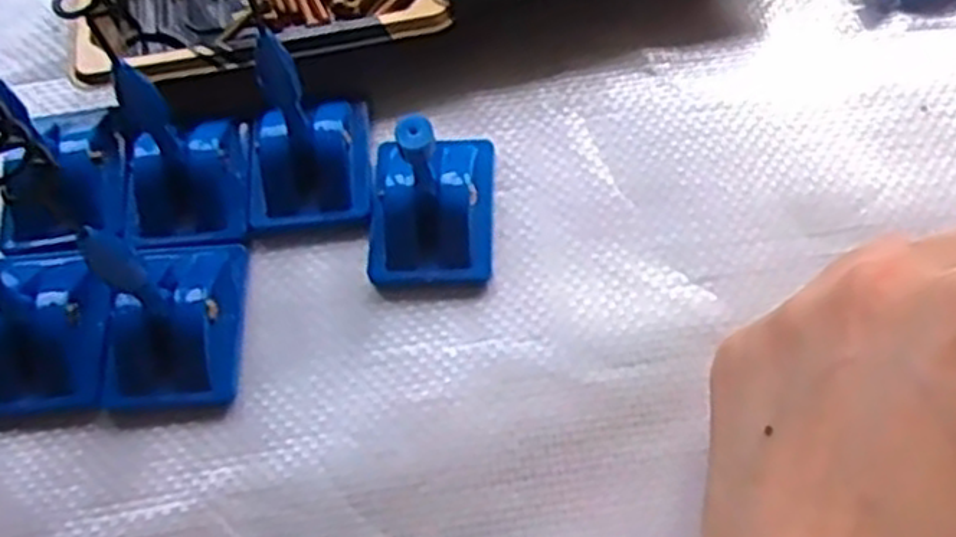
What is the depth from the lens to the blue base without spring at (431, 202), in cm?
27.2
